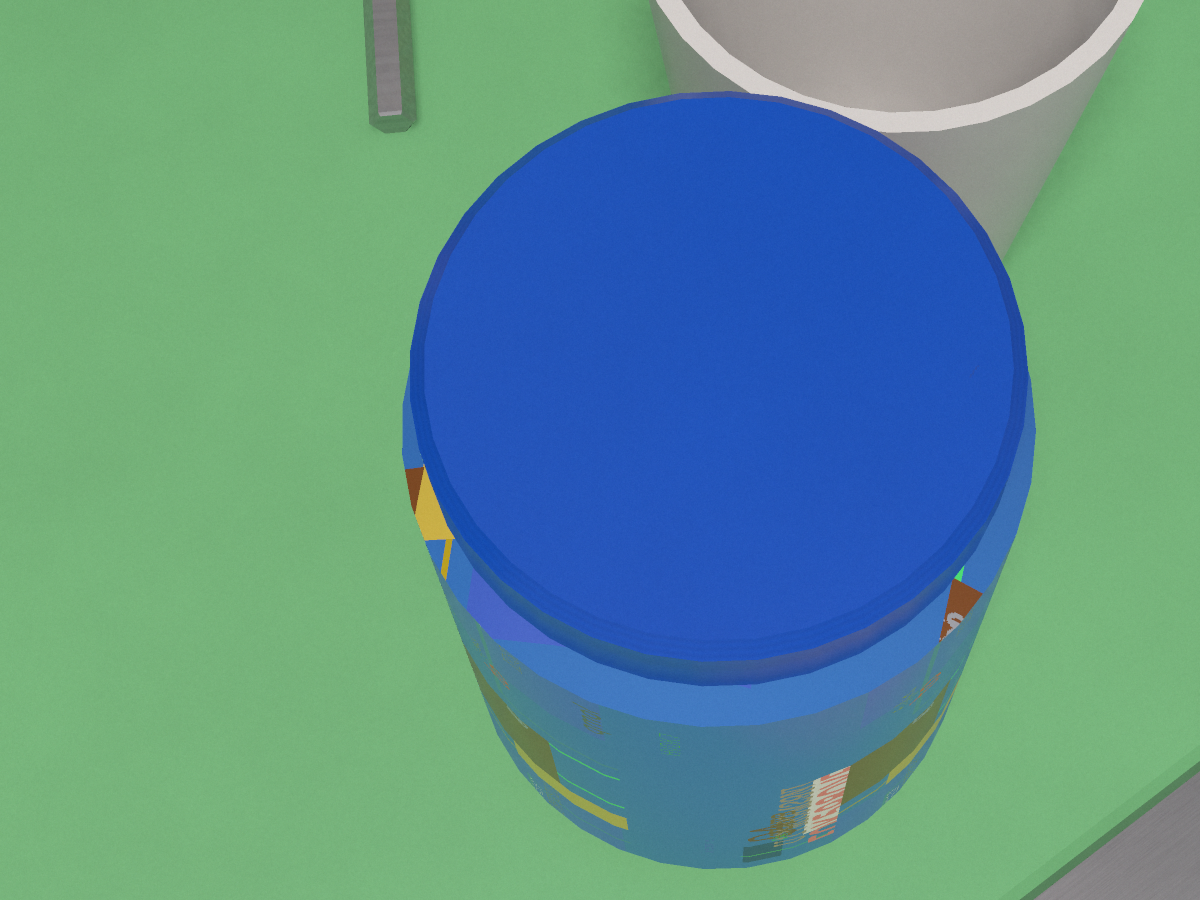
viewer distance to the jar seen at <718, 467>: 267 mm
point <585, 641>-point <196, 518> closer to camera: point <585, 641>
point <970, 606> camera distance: 280 mm
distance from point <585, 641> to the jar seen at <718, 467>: 26 mm
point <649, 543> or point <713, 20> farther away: point <713, 20>
